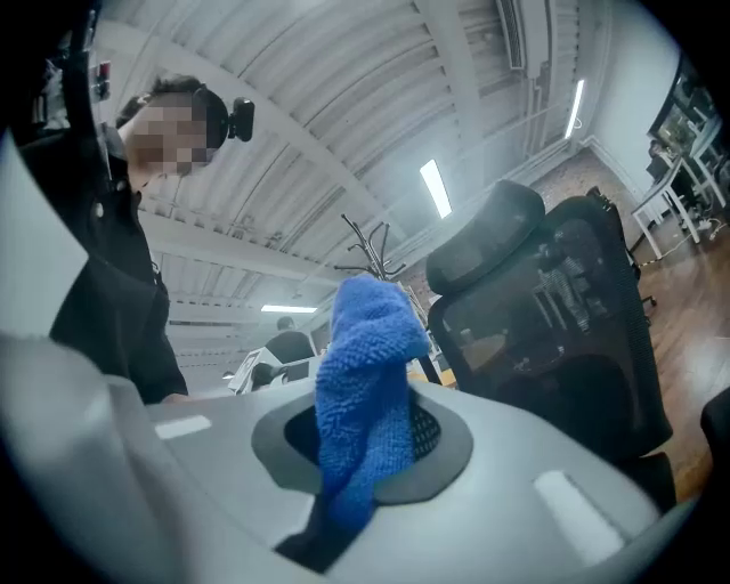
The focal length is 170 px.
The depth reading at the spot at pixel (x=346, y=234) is 9ft.
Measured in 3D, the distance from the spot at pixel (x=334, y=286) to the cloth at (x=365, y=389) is 12ft.
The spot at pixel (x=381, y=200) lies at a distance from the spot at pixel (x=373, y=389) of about 8ft.
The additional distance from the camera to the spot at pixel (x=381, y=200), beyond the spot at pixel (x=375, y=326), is 7ft.
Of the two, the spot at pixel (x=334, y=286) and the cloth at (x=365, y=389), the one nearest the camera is the cloth at (x=365, y=389).
